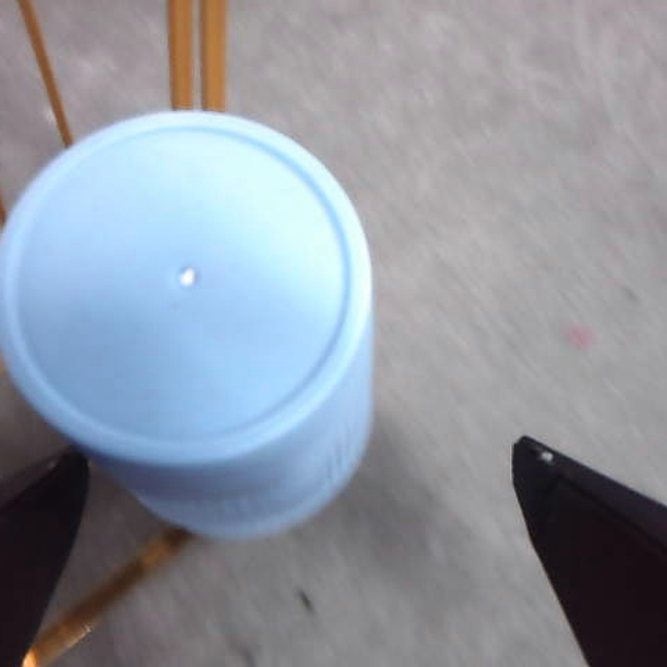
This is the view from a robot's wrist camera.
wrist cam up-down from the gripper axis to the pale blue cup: 4cm up
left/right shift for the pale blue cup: 2cm left
